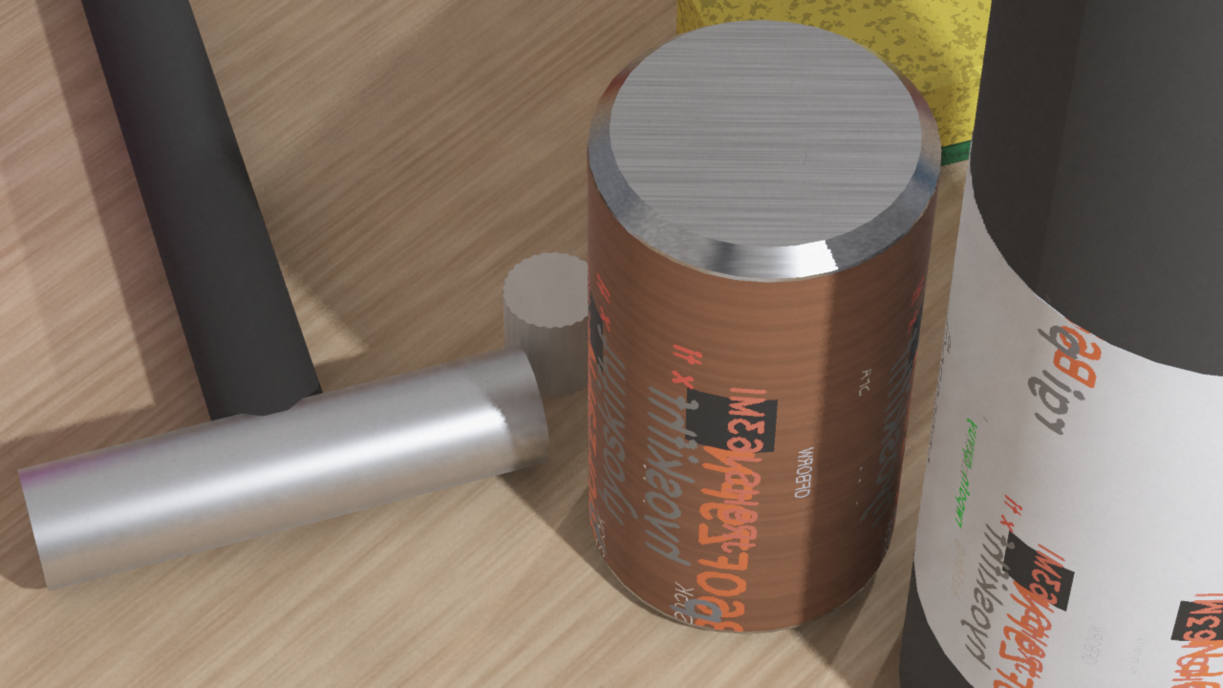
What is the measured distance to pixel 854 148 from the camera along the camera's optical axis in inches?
21.85

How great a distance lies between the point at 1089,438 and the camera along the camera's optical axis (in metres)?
0.502

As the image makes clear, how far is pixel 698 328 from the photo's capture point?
0.555 m

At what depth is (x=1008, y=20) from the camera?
466mm

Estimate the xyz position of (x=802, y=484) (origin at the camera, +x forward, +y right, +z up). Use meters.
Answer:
(0.590, 0.037, -0.028)

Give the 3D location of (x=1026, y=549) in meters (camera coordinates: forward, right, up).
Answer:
(0.535, 0.074, -0.037)

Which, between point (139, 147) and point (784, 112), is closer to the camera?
point (784, 112)

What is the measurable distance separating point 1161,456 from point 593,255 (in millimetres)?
126

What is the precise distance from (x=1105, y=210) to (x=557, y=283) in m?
0.218

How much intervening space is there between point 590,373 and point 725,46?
0.248 feet

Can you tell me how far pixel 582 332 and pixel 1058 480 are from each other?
16.8cm

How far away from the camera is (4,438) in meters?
0.665

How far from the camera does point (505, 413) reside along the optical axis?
64.0 centimetres

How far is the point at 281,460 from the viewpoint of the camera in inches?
24.84

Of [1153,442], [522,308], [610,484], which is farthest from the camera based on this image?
[522,308]

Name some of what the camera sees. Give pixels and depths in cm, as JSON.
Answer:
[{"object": "can", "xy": [754, 318], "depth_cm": 54.9}, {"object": "cap", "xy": [549, 319], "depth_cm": 65.6}]

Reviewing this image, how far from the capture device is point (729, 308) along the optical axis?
54.8 centimetres
